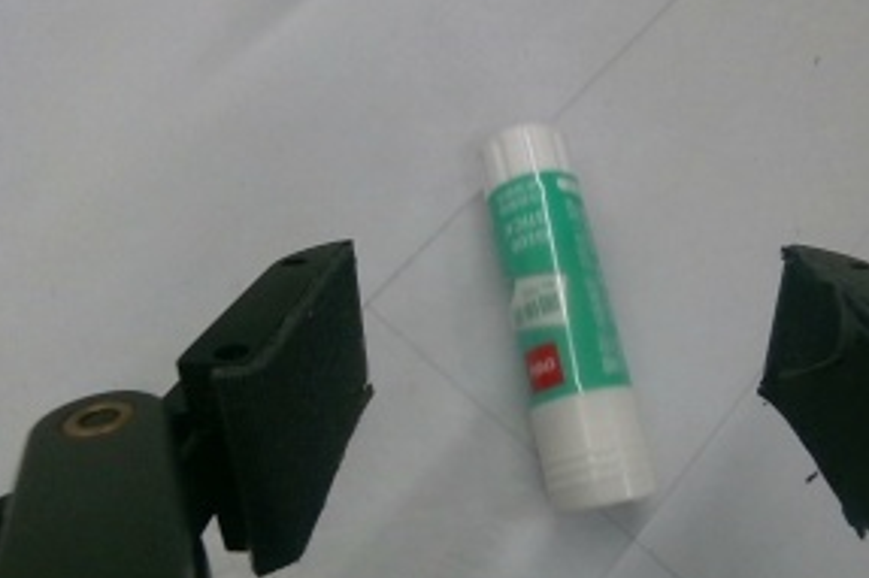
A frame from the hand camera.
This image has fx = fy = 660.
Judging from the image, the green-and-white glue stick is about 10 centimeters long.
